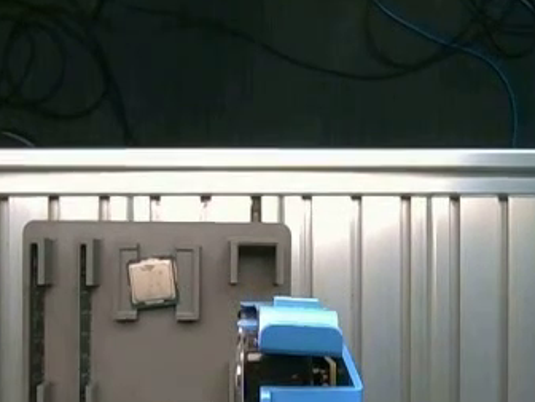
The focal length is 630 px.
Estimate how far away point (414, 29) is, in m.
1.353
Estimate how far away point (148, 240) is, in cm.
48.7
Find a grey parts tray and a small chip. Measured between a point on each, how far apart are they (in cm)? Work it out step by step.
Grey parts tray: at (131, 303), depth ~ 47.9 cm
Small chip: at (152, 276), depth ~ 47.7 cm
Offset across the image ~ 2.6 cm
Depth offset = 47.9 - 47.7 = 0.2 cm
Straight-line distance = sqrt(offset across the image**2 + depth offset**2) = sqrt(2.6**2 + 0.2**2) = 2.6 cm
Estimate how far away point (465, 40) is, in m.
1.354
